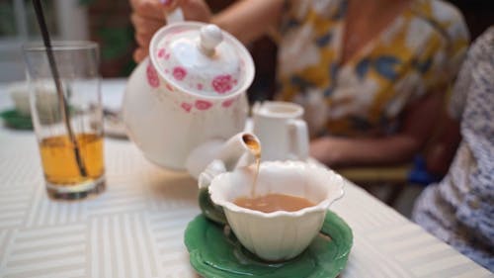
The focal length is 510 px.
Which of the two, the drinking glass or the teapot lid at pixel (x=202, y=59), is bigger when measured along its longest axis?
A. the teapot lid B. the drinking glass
B. the drinking glass
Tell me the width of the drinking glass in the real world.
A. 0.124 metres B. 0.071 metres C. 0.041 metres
B. 0.071 metres
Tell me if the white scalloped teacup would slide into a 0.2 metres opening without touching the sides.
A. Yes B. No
A. Yes
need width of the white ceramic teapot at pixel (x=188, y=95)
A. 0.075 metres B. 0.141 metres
B. 0.141 metres
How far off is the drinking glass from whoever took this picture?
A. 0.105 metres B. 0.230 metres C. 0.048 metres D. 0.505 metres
D. 0.505 metres
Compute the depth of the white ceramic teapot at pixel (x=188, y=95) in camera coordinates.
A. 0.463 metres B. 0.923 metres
A. 0.463 metres
